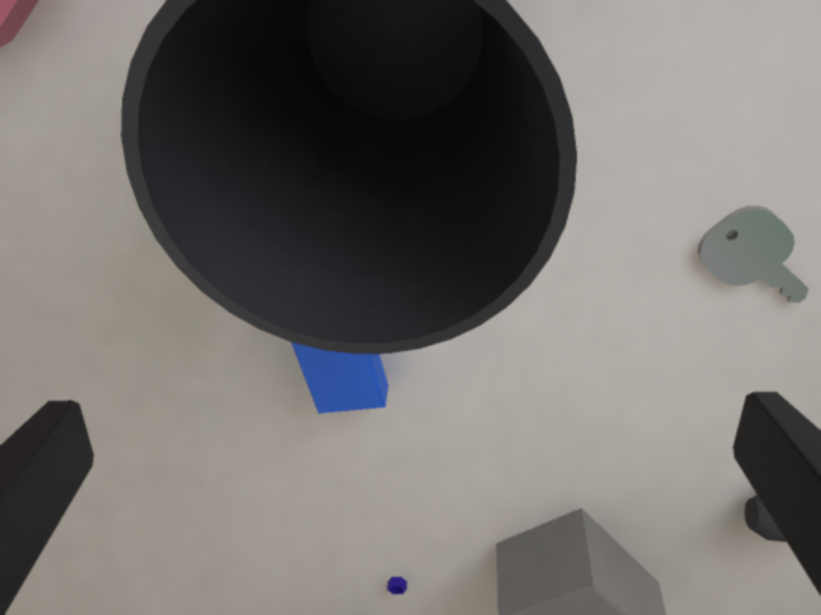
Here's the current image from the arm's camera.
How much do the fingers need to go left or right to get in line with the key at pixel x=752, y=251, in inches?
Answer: It comes to 4.6 inches right.
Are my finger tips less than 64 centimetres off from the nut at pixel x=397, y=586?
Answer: Yep
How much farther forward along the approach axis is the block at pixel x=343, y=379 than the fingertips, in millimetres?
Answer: Around 139 millimetres forward.
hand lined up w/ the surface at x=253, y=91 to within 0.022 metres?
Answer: Nope
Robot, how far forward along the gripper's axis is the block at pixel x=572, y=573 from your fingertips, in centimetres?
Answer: The block at pixel x=572, y=573 is 12.8 centimetres ahead.
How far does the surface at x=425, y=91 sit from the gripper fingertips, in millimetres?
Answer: It's 133 millimetres.
